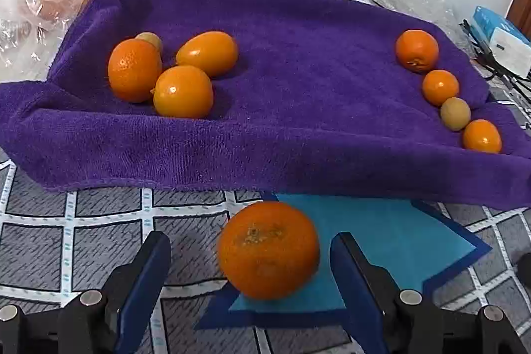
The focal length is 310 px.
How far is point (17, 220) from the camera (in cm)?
12.2
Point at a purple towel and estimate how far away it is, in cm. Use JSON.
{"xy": [317, 110], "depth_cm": 19.5}
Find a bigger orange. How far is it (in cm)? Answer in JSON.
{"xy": [268, 247], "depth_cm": 10.1}
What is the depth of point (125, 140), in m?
0.128
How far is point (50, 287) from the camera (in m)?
0.108
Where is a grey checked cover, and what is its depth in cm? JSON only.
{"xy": [0, 225], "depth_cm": 11.7}
